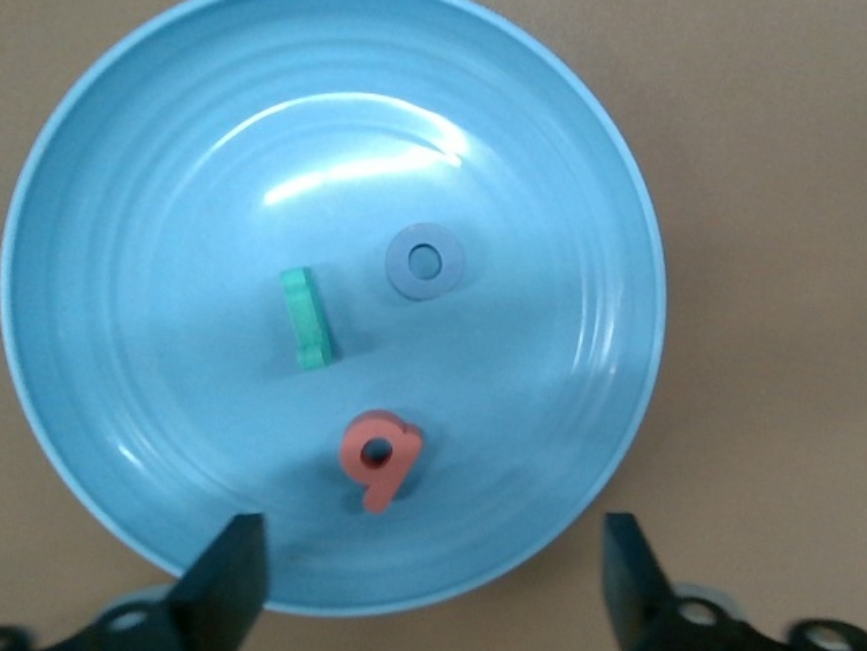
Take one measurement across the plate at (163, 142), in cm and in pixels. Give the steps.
Actual size ~ 19.5 cm
Edges: (18, 181), (648, 402)
Size in the image = sqrt((648 - 18)**2 + (402 - 181)**2) = 668 px
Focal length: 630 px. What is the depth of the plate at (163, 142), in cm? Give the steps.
Distance from the camera = focal length * actual size / size in the image = 630 * 19.5 / 668 = 18.4 cm
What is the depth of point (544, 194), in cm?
20.3
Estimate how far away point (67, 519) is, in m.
0.209
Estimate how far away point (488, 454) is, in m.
0.215
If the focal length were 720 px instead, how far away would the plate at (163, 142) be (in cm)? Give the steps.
Distance from the camera = focal length * actual size / size in the image = 720 * 19.5 / 668 = 21.0 cm
